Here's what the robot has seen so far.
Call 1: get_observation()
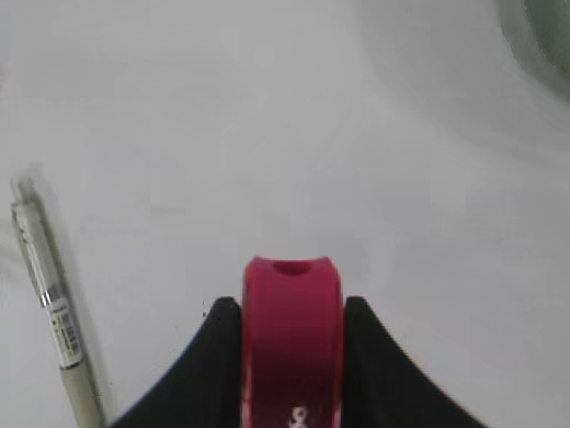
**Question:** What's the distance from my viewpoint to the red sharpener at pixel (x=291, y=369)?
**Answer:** From the lens, the red sharpener at pixel (x=291, y=369) is about 100mm away.

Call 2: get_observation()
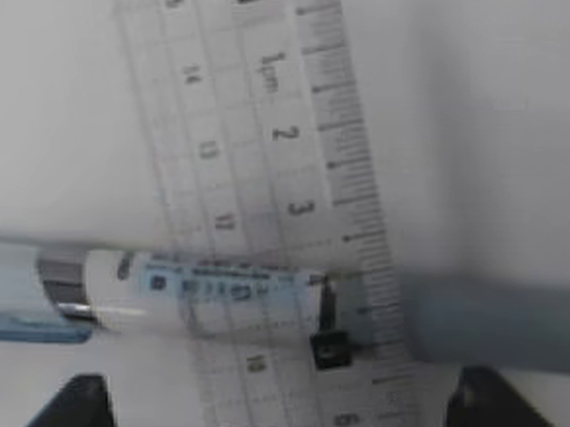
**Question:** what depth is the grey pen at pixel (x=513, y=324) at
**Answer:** The camera sees the grey pen at pixel (x=513, y=324) at a depth of 128mm.

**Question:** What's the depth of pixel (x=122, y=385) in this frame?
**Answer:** Along the camera's viewing axis, pixel (x=122, y=385) is 145mm out.

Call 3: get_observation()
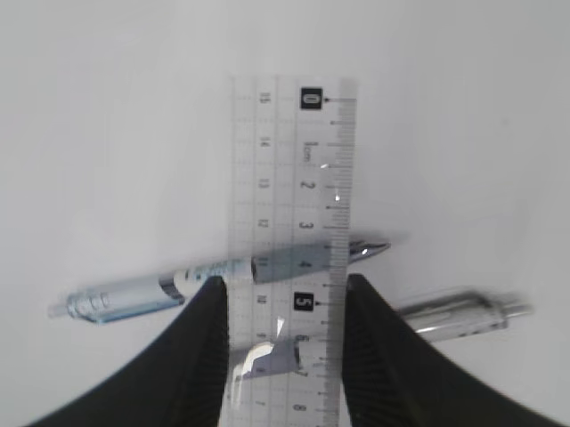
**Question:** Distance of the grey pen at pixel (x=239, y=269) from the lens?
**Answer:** From the viewpoint of this photo, the grey pen at pixel (x=239, y=269) is 172mm away.

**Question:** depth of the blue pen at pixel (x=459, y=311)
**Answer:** The camera sees the blue pen at pixel (x=459, y=311) at a depth of 176mm.

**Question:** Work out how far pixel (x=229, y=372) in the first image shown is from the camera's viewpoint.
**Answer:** Looking through the camera, pixel (x=229, y=372) in the first image shown is about 87mm away.

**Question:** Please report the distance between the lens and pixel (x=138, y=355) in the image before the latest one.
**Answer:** The distance from the camera to pixel (x=138, y=355) in the image before the latest one is 143mm.

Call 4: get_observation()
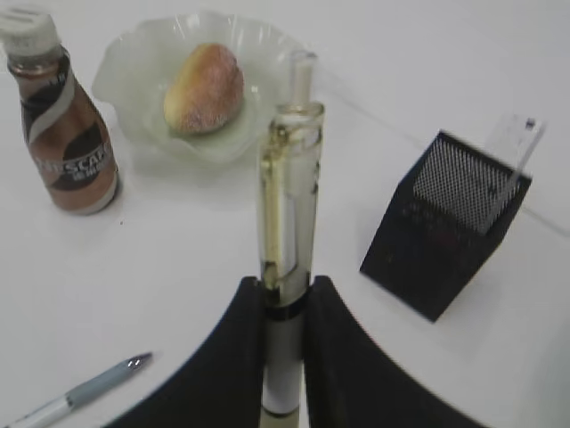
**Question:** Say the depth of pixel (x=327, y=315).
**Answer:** The distance between the lens and pixel (x=327, y=315) is 93mm.

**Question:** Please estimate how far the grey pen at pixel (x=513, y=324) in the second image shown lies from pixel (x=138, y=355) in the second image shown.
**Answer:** A straight line from the grey pen at pixel (x=513, y=324) in the second image shown to pixel (x=138, y=355) in the second image shown would be 55mm long.

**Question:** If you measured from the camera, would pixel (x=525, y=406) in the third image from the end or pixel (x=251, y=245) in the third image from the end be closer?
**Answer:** Of pixel (x=251, y=245) in the third image from the end and pixel (x=525, y=406) in the third image from the end, the one nearer the lens is pixel (x=525, y=406) in the third image from the end.

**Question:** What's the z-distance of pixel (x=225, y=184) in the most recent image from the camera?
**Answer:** From the lens, pixel (x=225, y=184) in the most recent image is about 416mm away.

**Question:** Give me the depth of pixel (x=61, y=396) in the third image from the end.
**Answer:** Pixel (x=61, y=396) in the third image from the end lies at roughly 108mm from the camera.

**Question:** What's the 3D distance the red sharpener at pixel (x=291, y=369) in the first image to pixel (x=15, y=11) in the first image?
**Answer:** Between the red sharpener at pixel (x=291, y=369) in the first image and pixel (x=15, y=11) in the first image, the distance is 216mm.

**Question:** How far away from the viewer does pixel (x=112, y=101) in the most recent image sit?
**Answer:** Relative to the camera, pixel (x=112, y=101) in the most recent image sits at a depth of 406mm.

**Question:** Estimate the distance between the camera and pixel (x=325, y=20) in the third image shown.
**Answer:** Pixel (x=325, y=20) in the third image shown appears at a camera distance of 157mm.

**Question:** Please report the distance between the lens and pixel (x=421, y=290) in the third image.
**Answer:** Judging by eye, pixel (x=421, y=290) in the third image is 176mm from the camera.

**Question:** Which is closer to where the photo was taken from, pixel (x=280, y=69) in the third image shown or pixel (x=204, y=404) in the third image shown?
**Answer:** Of pixel (x=204, y=404) in the third image shown and pixel (x=280, y=69) in the third image shown, the one nearer the lens is pixel (x=204, y=404) in the third image shown.

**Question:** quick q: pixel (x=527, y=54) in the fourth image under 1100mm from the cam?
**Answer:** Yes.

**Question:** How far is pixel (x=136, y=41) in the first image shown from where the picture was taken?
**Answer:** In camera coordinates, pixel (x=136, y=41) in the first image shown has a depth of 231mm.

